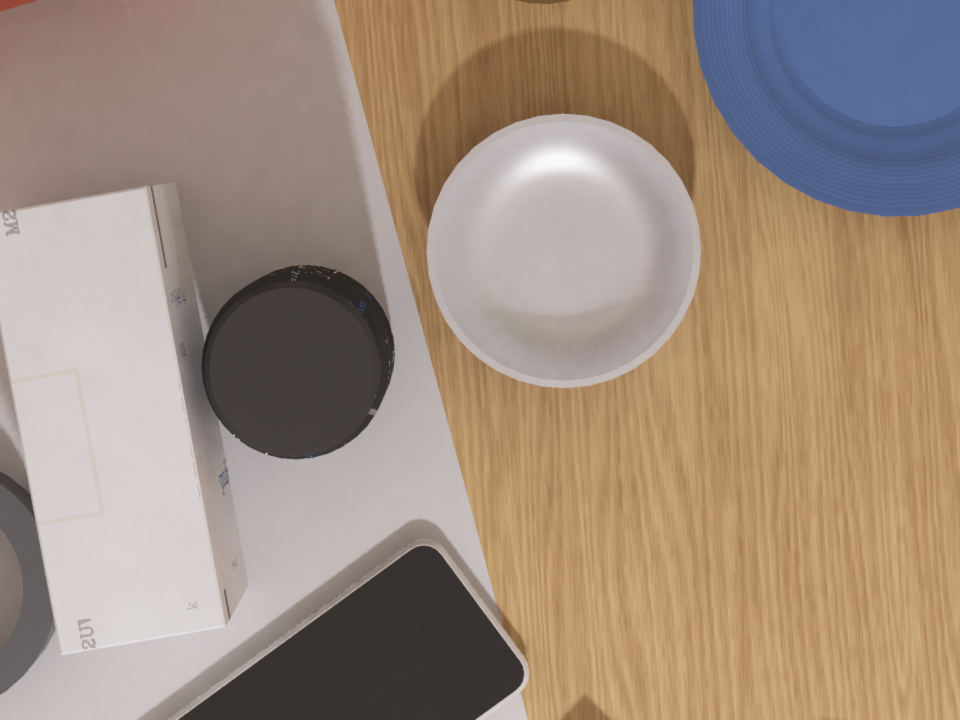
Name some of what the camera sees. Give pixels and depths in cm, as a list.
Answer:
- box (117, 419): 110.2 cm

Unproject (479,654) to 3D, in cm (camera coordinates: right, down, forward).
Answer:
(0.0, 11.9, 120.7)

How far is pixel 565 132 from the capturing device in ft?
3.883

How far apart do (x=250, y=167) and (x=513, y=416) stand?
0.481ft

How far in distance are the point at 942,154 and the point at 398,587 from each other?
279mm

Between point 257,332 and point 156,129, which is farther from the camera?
point 156,129

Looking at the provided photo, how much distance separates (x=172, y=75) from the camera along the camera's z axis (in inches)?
47.18

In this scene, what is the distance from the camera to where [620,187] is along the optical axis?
3.923 ft

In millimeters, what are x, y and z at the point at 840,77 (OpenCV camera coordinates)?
(145, -113, 1194)

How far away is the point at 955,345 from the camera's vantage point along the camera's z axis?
3.955 feet

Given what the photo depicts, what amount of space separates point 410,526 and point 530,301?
0.342ft

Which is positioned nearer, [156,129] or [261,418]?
[261,418]

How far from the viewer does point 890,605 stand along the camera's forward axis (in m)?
1.213

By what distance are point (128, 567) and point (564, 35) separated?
28.0 cm

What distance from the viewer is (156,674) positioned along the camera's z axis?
1.216m

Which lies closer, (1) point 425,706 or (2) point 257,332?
(2) point 257,332

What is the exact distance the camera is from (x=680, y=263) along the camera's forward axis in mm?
1187

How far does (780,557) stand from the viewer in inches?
47.71
